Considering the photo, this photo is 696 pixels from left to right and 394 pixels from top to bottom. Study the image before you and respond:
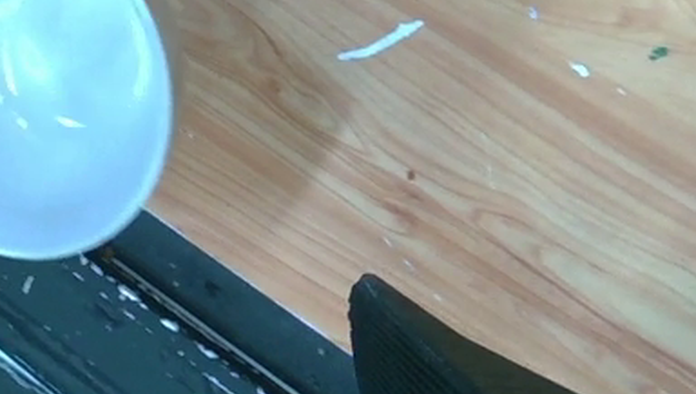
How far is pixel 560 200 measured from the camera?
0.302 m

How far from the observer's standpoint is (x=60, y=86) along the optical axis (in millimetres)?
260

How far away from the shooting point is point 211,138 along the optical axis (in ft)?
1.051

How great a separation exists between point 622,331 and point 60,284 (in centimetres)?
22.8

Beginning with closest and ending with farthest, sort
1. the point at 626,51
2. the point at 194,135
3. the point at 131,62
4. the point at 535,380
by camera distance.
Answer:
the point at 535,380, the point at 131,62, the point at 626,51, the point at 194,135

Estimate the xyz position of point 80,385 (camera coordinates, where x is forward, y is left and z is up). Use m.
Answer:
(0.337, 0.120, -0.085)

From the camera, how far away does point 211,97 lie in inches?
12.56

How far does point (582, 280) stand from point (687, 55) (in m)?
0.085

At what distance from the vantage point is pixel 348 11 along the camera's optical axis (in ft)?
1.012

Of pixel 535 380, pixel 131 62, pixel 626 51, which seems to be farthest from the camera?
pixel 626 51

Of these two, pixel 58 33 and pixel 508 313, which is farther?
pixel 508 313

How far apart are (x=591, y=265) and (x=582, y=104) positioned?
0.058m

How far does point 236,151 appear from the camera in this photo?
319 mm

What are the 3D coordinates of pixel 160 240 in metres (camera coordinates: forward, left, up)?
(0.331, 0.082, -0.019)

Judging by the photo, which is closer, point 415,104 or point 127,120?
point 127,120

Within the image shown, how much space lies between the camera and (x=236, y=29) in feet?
1.035

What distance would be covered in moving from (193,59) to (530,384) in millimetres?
250

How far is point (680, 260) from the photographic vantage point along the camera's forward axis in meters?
0.298

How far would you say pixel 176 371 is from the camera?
330mm

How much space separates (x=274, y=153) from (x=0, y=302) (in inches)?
5.83

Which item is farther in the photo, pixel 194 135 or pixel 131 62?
pixel 194 135

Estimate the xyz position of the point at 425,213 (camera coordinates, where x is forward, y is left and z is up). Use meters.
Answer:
(0.310, -0.027, -0.006)

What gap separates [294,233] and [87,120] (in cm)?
9.8
